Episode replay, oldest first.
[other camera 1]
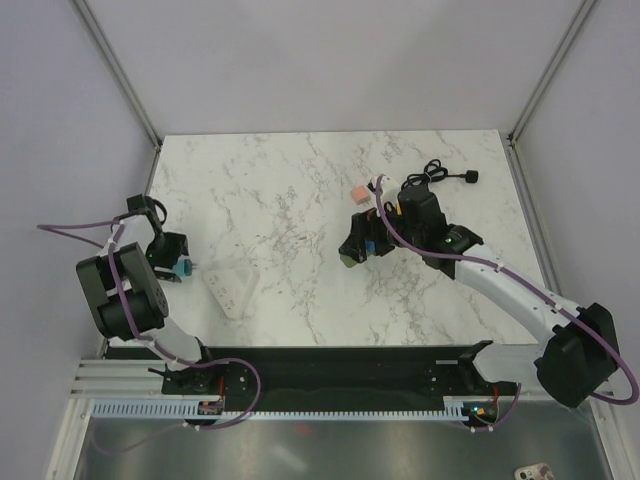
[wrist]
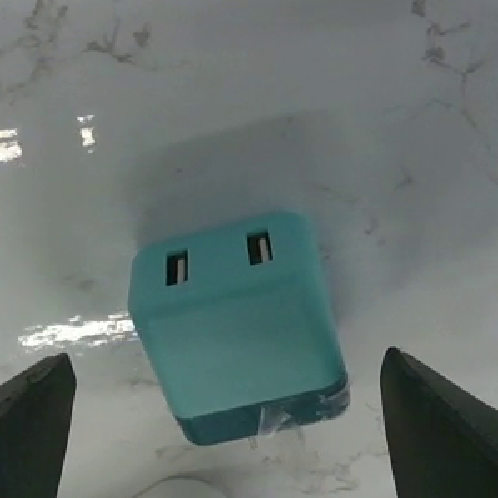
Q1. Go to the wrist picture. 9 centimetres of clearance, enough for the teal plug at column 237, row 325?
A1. Yes.

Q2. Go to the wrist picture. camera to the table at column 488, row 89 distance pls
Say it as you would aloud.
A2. Thirteen centimetres.

